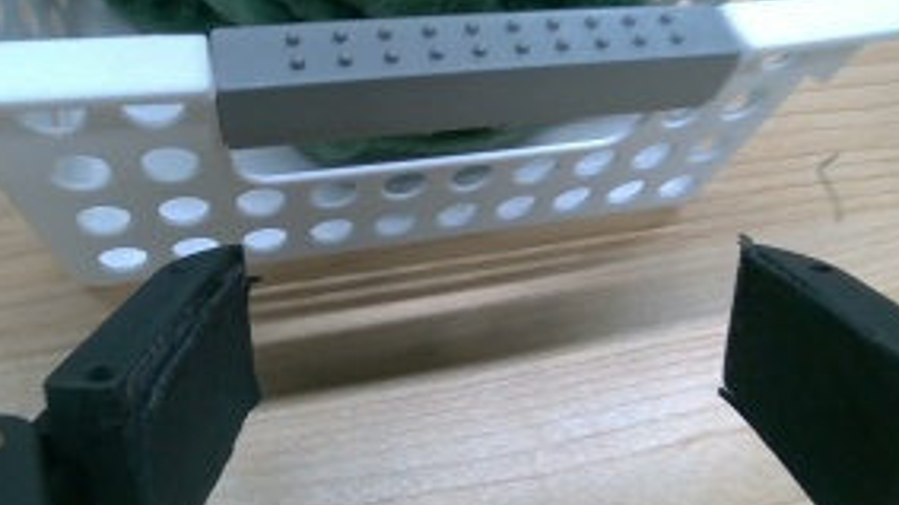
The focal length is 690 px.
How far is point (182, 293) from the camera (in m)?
0.082
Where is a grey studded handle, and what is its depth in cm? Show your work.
Position in the image: (478, 71)
Opposite edges: (216, 90), (739, 50)
Apparent span = sqrt((739 - 216)^2 + (90 - 50)^2) = 525 px
Real span: about 7.9 cm
Depth = focal length * real span / apparent span = 690 * 7.9 / 525 = 10.4 cm
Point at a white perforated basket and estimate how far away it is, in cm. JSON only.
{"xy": [141, 179], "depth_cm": 11.6}
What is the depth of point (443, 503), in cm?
13.7
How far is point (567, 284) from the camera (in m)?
0.169
